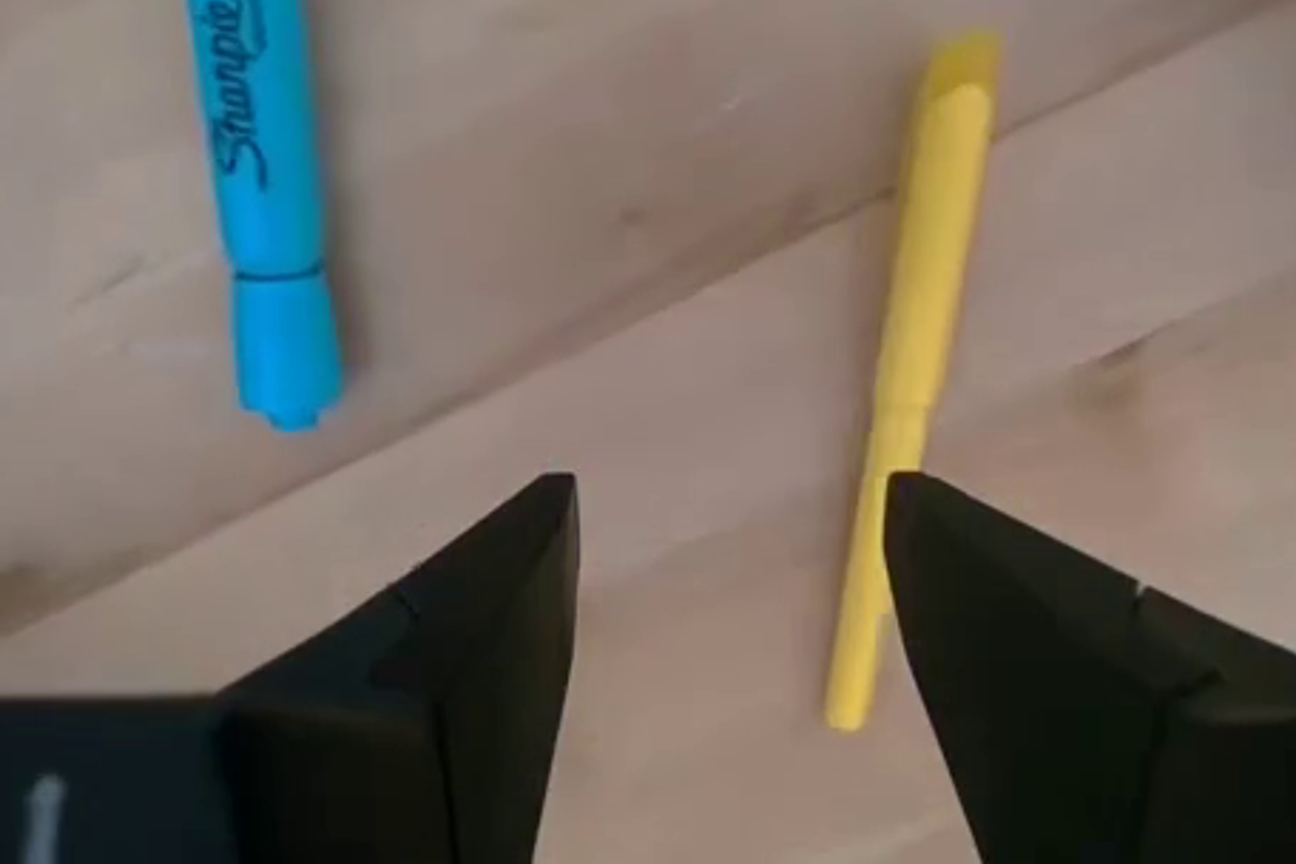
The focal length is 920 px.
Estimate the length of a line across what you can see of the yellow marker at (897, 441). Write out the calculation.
Real size ≈ 13.6 cm
Edge pixels: (848, 728), (967, 36)
Apparent size = √((967 − 848)² + (728 − 36)²) = 702 px
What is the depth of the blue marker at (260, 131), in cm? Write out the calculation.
Real size ≈ 1.6 cm
Edge pixels: (207, 138), (315, 125)
Apparent size = √((315 − 207)² + (138 − 125)²) = 109 px
Depth = focal length × real size ÷ apparent size = 920 × 1.6 ÷ 109 = 13.5 cm
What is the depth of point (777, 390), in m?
0.173
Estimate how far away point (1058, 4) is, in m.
0.152
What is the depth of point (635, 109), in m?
0.157
